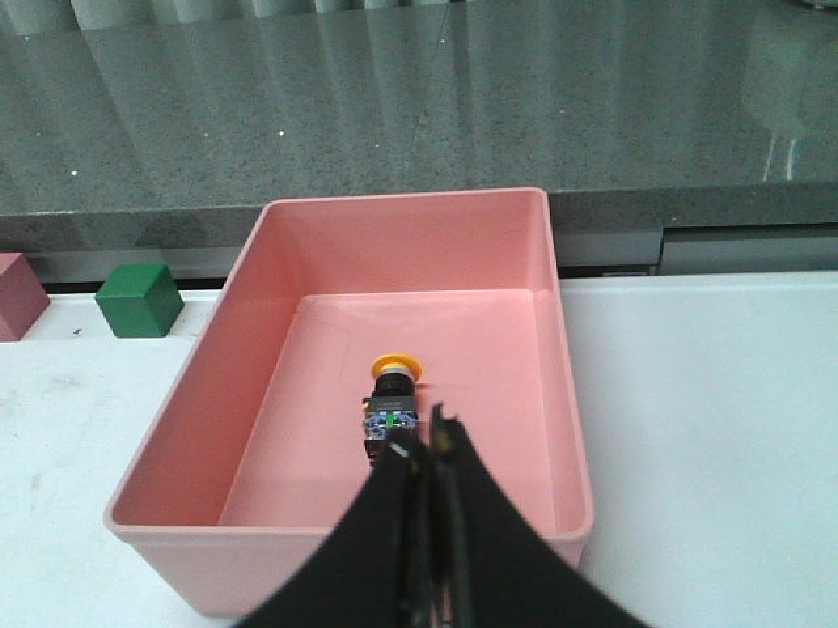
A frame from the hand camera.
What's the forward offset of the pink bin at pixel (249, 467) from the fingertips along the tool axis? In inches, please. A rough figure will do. 11 in
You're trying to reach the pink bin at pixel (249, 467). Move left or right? left
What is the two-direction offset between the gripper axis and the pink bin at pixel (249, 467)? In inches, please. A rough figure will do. 5 in left and 8 in down
